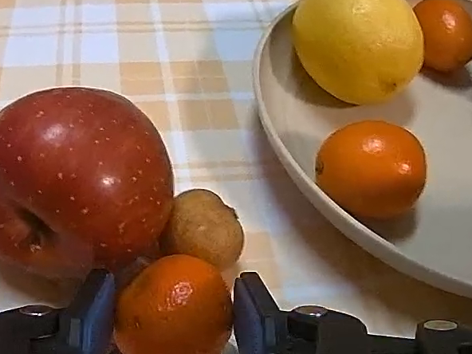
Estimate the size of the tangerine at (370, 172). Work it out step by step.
True span ≈ 3.4 cm
Opposite edges: (370, 119), (370, 217)
Span in pixels = 217 − 119 = 98 px
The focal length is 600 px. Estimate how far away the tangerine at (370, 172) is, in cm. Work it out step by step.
Depth = focal length × true span / span in pixels = 600 × 3.4 / 98 = 20.8 cm
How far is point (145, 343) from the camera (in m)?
0.148
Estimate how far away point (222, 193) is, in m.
0.225
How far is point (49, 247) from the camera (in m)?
0.169
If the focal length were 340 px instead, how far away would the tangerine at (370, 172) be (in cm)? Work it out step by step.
Depth = focal length × true span / span in pixels = 340 × 3.4 / 98 = 11.8 cm
